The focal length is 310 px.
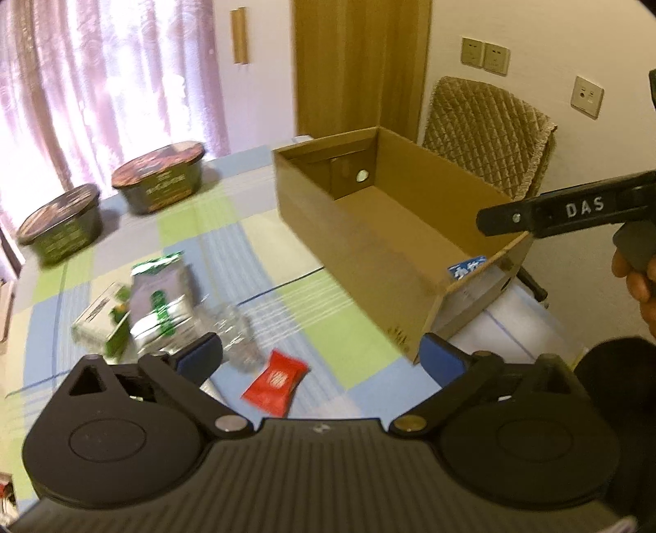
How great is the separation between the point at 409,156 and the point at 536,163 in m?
0.433

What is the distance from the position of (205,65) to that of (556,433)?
1.603 metres

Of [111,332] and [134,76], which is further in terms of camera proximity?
[134,76]

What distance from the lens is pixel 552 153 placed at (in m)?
0.621

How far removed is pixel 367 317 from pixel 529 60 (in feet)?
2.657

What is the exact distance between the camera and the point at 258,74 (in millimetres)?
852

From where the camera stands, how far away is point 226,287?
16.34 inches

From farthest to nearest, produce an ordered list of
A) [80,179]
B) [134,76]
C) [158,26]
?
1. [80,179]
2. [134,76]
3. [158,26]

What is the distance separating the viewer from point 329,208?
34.8cm

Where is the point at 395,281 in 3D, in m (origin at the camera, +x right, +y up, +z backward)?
(0.072, -0.018, -0.290)

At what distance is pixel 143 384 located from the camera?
0.261 ft

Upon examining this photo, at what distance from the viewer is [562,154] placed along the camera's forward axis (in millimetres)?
594

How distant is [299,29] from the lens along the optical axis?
0.590 meters

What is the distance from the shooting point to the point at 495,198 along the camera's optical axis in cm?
36.5

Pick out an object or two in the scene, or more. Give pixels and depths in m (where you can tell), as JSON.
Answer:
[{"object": "red sachet", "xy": [276, 381], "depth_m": 0.300}, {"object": "clear crumpled wrapper", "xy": [238, 332]}, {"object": "checked cloth", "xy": [230, 230], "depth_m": 0.504}]

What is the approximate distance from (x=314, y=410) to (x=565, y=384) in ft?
0.876

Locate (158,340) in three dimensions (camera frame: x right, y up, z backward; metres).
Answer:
(-0.175, -0.083, -0.288)
